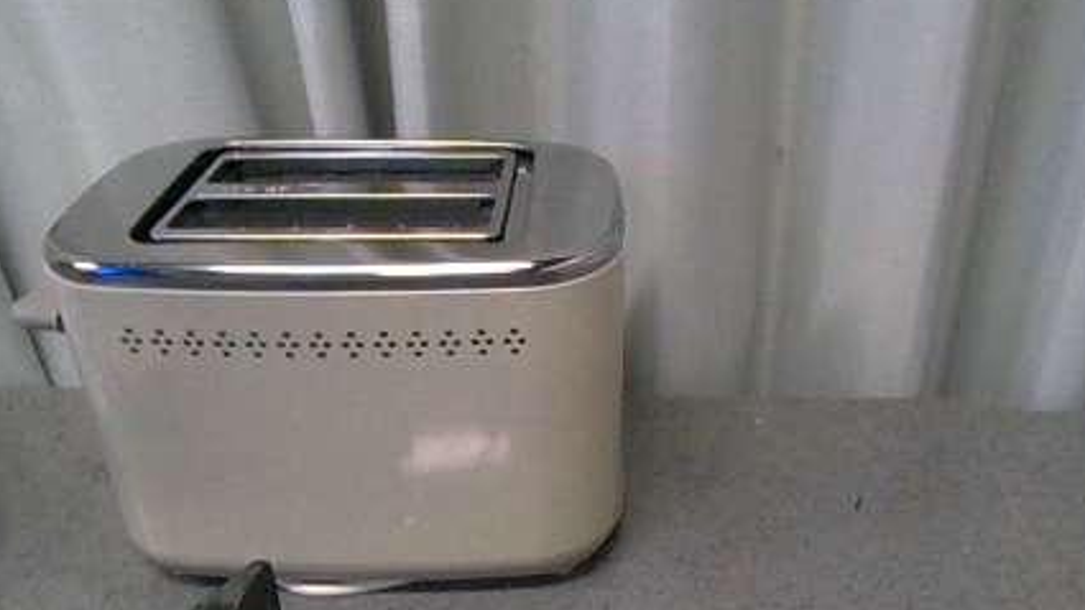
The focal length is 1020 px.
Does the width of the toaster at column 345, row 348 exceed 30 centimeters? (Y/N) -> N.
